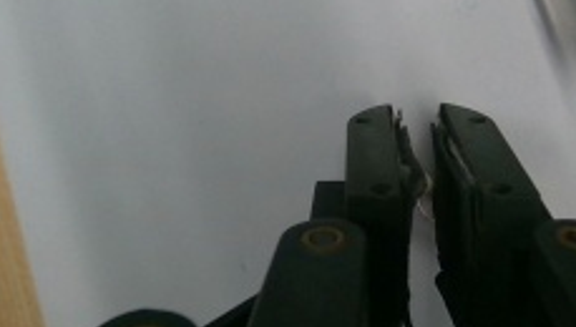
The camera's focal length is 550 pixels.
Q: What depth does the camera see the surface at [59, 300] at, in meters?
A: 0.136 metres
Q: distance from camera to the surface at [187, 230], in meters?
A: 0.128 metres
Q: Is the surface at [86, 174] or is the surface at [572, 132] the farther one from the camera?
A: the surface at [86, 174]
